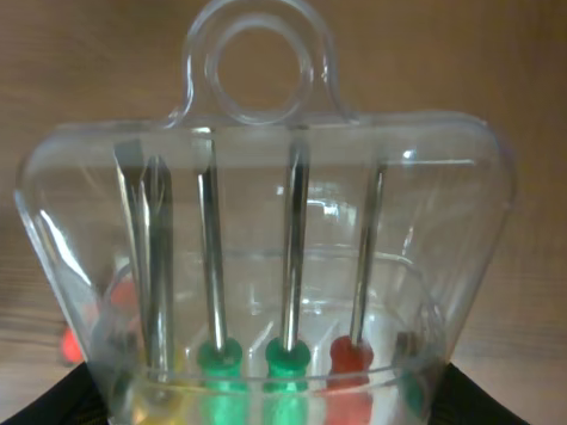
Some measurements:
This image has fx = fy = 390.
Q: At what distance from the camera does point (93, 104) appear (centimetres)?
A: Roughly 23.3 centimetres from the viewpoint.
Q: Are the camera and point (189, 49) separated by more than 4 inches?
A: Yes.
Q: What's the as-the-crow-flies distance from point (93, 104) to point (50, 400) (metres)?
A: About 0.215 metres.
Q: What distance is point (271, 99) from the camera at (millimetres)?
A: I'd estimate 242 millimetres.
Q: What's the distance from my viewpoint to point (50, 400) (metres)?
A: About 0.060 metres from the camera.
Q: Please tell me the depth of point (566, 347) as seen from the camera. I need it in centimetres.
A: Somewhere near 30.5 centimetres.
